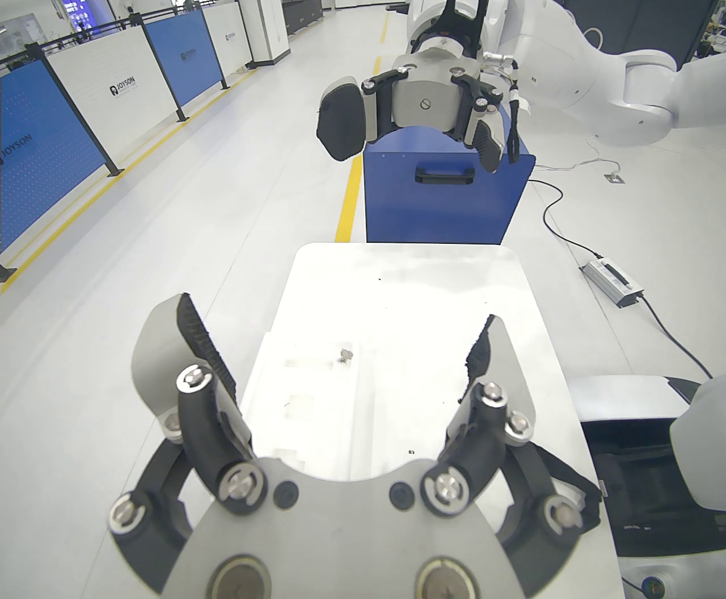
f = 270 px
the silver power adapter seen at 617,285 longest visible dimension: 0.28 meters
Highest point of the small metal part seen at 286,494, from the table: 0.44 meters
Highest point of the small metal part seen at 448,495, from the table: 0.44 meters
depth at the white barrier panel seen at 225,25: 3.96 meters
